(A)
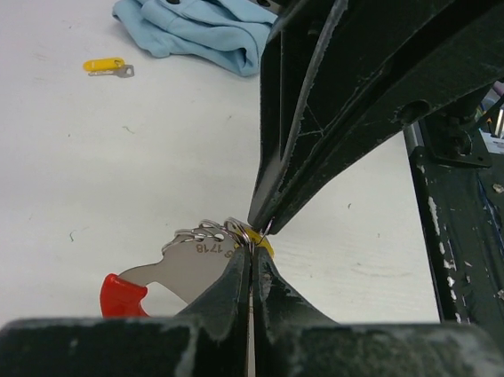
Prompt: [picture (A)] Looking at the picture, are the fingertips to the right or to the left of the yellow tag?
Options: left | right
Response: right

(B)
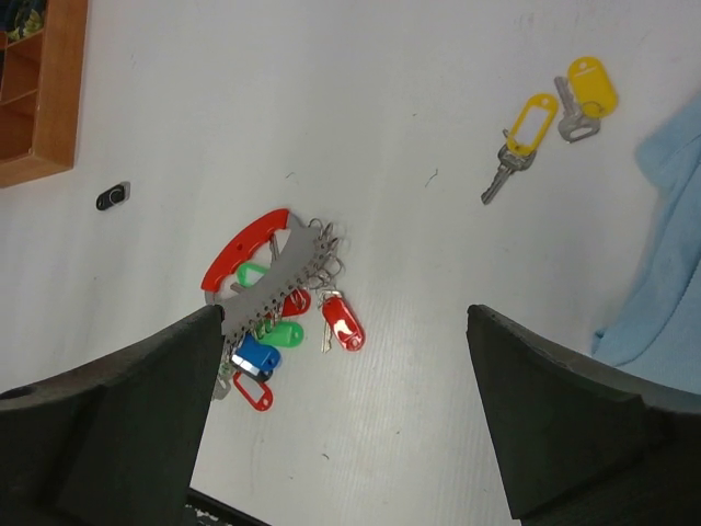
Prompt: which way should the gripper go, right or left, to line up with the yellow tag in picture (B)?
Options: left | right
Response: right

